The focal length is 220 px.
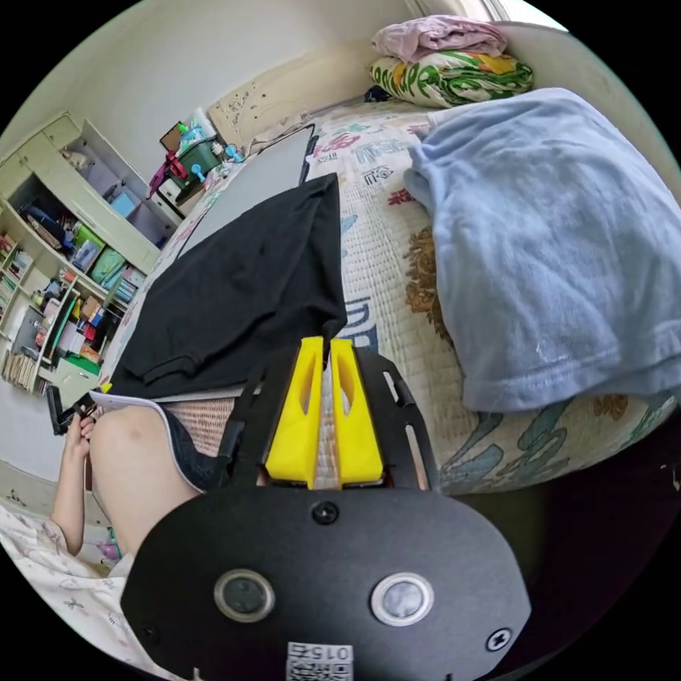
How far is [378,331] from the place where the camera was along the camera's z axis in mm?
398

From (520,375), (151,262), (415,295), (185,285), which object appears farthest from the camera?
(151,262)

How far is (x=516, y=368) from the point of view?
186 mm

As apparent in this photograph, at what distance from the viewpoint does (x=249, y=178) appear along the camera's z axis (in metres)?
1.317

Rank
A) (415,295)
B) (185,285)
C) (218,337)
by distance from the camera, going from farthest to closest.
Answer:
1. (185,285)
2. (218,337)
3. (415,295)

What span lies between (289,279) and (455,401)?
440 mm

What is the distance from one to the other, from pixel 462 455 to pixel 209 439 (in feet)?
1.657

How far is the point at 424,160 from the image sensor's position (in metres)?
0.384

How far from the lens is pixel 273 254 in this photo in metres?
0.590

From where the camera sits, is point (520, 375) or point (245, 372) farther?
point (245, 372)

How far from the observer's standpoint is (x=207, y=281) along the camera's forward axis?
680 mm

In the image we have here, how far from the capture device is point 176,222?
3.321 metres

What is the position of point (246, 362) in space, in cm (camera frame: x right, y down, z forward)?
(-20.5, 4.8, 45.1)

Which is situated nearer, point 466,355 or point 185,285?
point 466,355

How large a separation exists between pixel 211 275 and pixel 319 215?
1.423 ft

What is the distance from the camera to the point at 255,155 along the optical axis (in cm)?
212.9

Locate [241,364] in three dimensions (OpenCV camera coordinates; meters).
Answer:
(-0.221, 0.054, 0.455)

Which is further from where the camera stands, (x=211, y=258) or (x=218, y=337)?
(x=211, y=258)

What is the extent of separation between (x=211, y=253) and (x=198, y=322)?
14.95 inches

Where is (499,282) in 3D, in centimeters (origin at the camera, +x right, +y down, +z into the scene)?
(18.0, -6.5, 20.7)

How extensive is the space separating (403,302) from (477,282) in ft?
0.556

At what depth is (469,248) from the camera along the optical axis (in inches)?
9.97

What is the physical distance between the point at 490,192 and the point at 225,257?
804 millimetres
